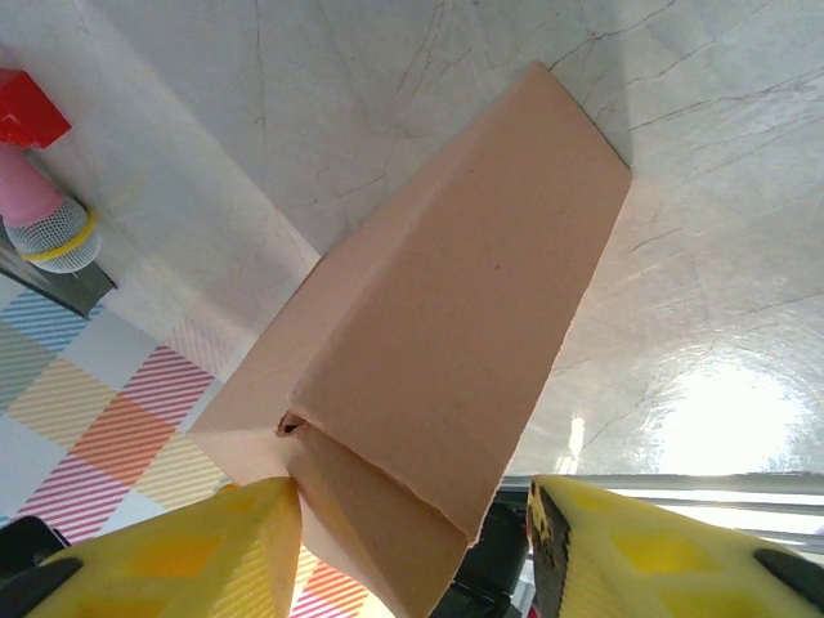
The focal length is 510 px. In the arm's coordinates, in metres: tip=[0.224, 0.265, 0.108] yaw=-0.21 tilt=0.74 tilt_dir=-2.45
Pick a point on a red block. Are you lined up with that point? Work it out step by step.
Red block: at (32, 122)
Going straight down, the gripper lands at: (414, 501)
Error right in the image: about -0.260 m
Error up in the image: about -0.063 m (measured in the arm's xy plane; from this camera angle, the point appears above the landing spot)
Image right, in the arm's axes = (cos(yaw), sin(yaw)) = (cos(-0.21), sin(-0.21)) = (0.978, -0.208)
Image up, in the arm's axes = (-sin(yaw), cos(yaw)) = (0.208, 0.978)
Move = error right * image right + error up * image up = -0.260 * (0.978, -0.208) + (-0.063) * (0.208, 0.978) = (-0.267, -0.008) m
Target = tip + move = (0.224, 0.265) + (-0.267, -0.008) = (-0.043, 0.257) m
Length of the move = sqrt((-0.267)^2 + (-0.008)^2) = 0.267 m
Lined up (within 0.02 m)? 0.267 >= 0.02, so no
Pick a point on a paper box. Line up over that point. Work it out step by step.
Paper box: at (388, 392)
Going straight down, the gripper lands at: (414, 501)
Error right in the image: about -0.010 m
Error up in the image: about 0.018 m
Image right, in the arm's axes = (cos(yaw), sin(yaw)) = (cos(-0.21), sin(-0.21)) = (0.978, -0.208)
Image up, in the arm's axes = (-sin(yaw), cos(yaw)) = (0.208, 0.978)
Move = error right * image right + error up * image up = -0.010 * (0.978, -0.208) + 0.018 * (0.208, 0.978) = (-0.006, 0.020) m
Target = tip + move = (0.224, 0.265) + (-0.006, 0.020) = (0.218, 0.285) m
Length of the move = sqrt((-0.006)^2 + 0.020^2) = 0.021 m
Lined up to begin with (within 0.02 m)? 0.021 >= 0.02, so no
